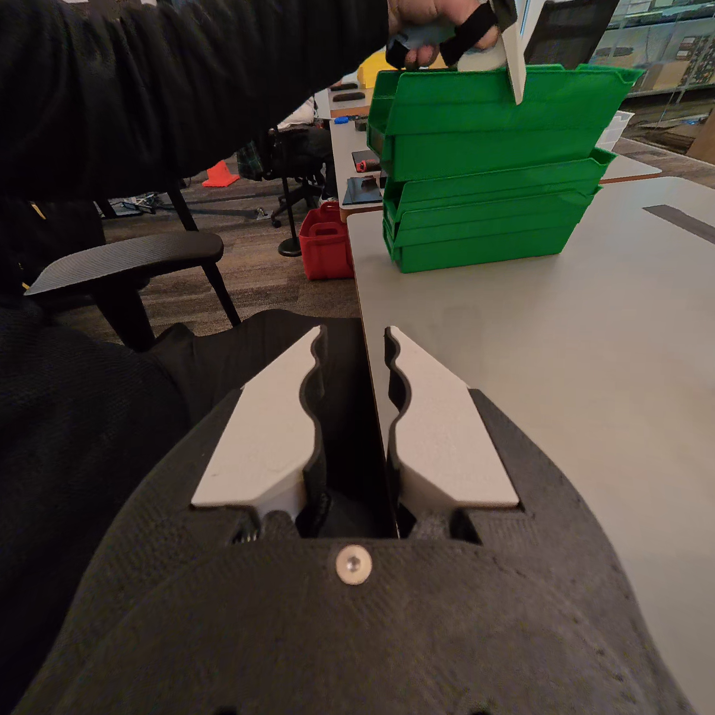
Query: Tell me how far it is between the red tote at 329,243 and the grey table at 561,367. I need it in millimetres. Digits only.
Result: 1409
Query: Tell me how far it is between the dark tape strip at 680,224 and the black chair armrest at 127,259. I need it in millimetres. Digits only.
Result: 894
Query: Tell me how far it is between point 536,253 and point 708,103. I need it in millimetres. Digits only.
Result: 6033
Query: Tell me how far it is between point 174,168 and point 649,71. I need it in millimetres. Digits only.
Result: 6130
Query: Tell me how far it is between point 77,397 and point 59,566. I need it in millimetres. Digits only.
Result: 99
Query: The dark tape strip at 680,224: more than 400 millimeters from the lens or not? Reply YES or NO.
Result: YES.
